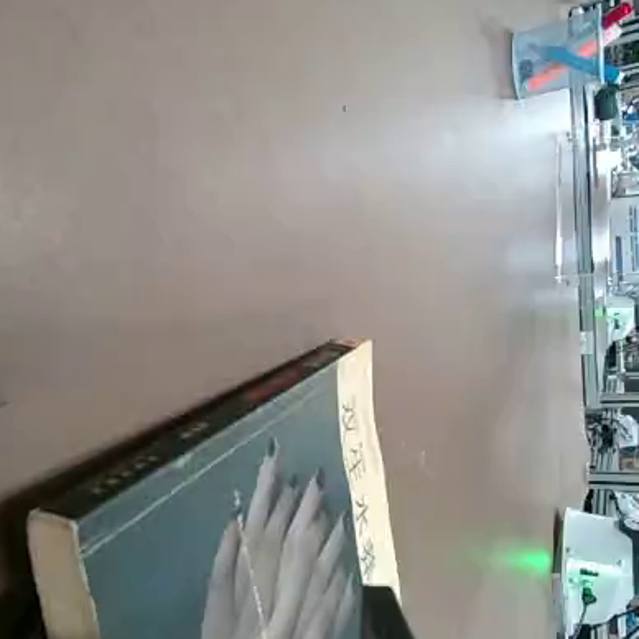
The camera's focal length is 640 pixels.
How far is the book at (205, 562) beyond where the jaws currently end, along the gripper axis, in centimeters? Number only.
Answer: 0.9
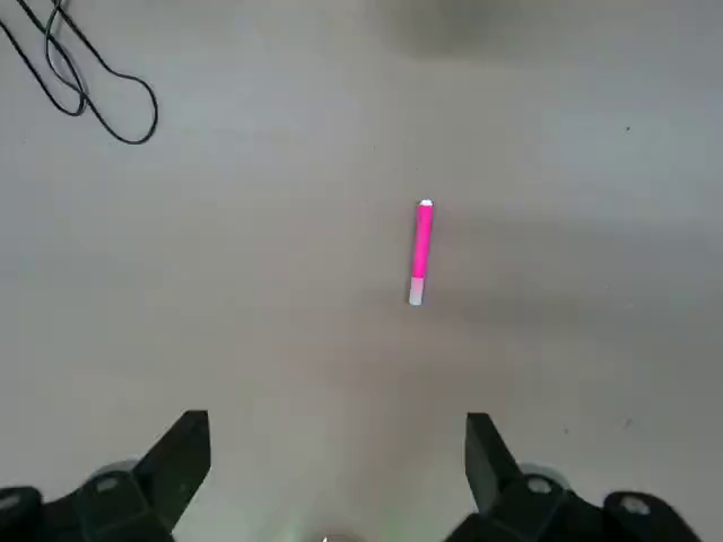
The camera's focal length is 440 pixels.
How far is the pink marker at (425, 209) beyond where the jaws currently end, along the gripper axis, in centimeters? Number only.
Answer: 38.9
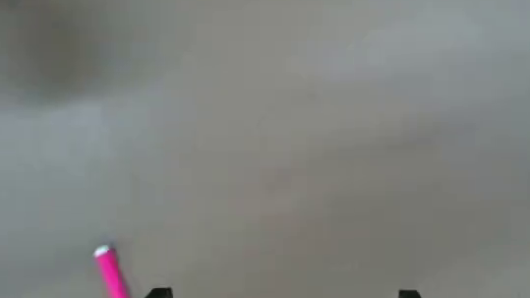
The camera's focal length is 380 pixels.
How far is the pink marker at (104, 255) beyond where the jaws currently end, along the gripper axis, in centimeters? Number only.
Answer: 26.3
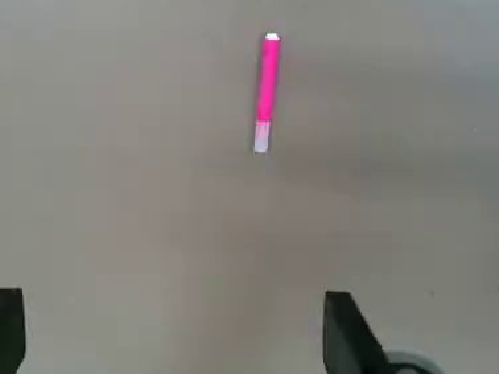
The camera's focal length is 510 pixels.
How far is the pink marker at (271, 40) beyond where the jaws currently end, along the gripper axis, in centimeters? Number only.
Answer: 41.2
